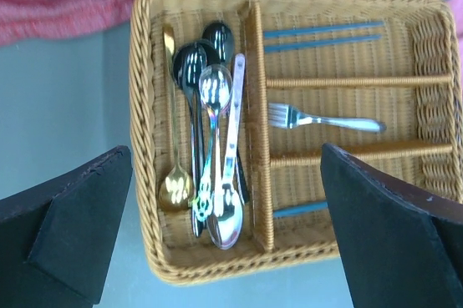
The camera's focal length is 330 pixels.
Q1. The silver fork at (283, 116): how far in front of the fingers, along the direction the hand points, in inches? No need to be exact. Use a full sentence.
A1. The fingertips would come level with the silver fork at (283, 116) after a forward move of 7 in.

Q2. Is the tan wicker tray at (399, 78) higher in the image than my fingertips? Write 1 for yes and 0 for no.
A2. 1.

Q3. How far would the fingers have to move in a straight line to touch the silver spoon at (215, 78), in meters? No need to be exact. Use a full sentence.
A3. The straight-line distance between the gripper tips and the silver spoon at (215, 78) is 0.20 m.

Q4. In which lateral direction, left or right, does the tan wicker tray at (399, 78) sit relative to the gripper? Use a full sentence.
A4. The lateral correction needed for the tan wicker tray at (399, 78) is to the right.

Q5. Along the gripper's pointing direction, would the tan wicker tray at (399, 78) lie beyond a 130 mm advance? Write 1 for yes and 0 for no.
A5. 1

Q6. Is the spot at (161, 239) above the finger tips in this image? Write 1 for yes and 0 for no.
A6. 0.

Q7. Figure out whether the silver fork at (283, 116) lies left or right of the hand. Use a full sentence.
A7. Compared with the jaws, the silver fork at (283, 116) is off to the right.

